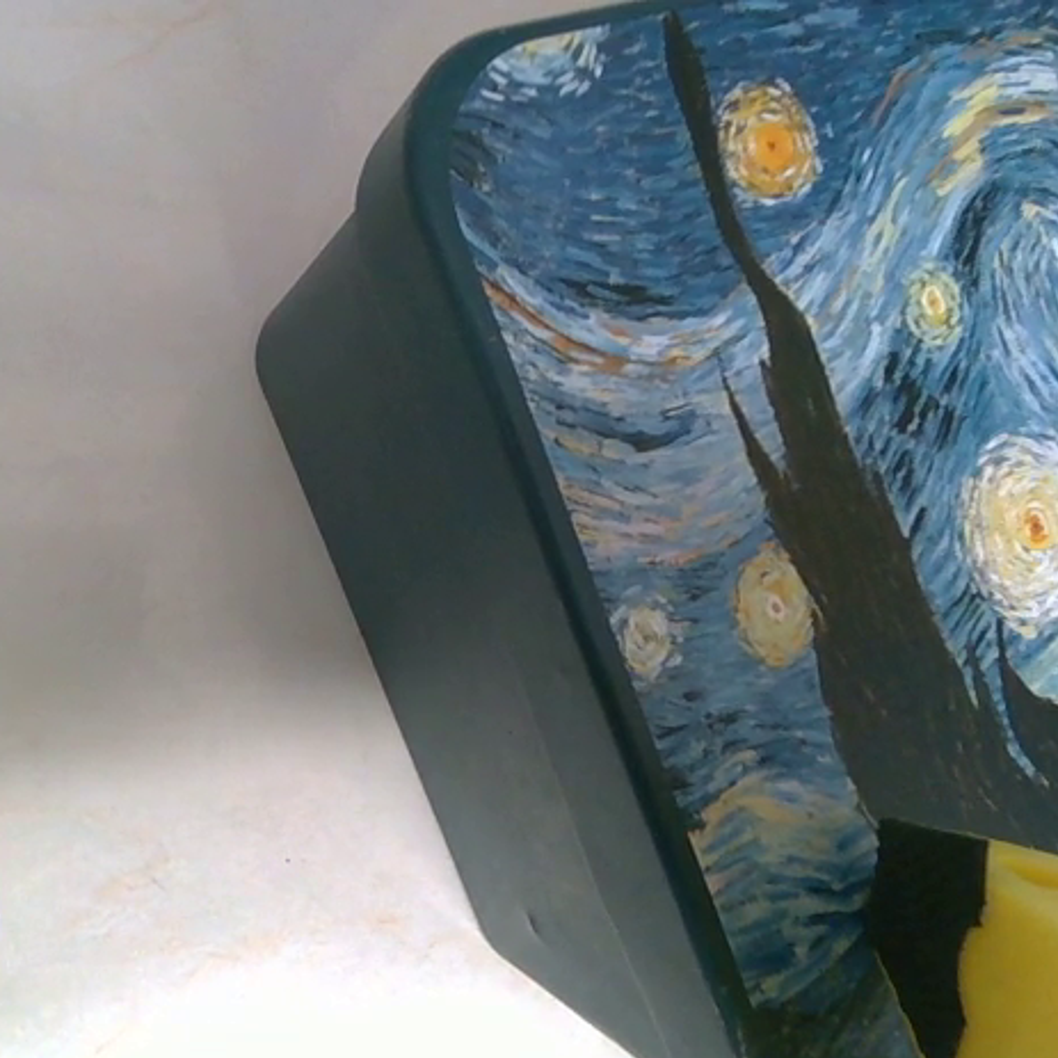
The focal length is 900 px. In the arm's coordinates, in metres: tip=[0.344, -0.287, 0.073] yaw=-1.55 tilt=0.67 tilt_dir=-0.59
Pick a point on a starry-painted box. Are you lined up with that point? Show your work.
Starry-painted box: pixel (592, 574)
Where the gripper would land if lowered straight down: (283, 792)
Offset right in the picture ≈ 0.009 m
Offset up in the picture ≈ 0.031 m
Picture right, in the arm's axes = (cos(yaw), sin(yaw)) = (cos(-1.55), sin(-1.55)) = (0.021, -1.000)
Picture up, in the arm's axes = (-sin(yaw), cos(yaw)) = (1.000, 0.021)
Move = offset right × picture right + offset up × picture up = 0.009 × (0.021, -1.000) + 0.031 × (1.000, 0.021) = (0.031, -0.008) m
Goal = tip + move = (0.344, -0.287) + (0.031, -0.008) = (0.375, -0.295) m
Length of the move = √(0.031² + (-0.008)²) = 0.032 m
Lined up (within 0.02 m)? 0.032 ≥ 0.02, so no
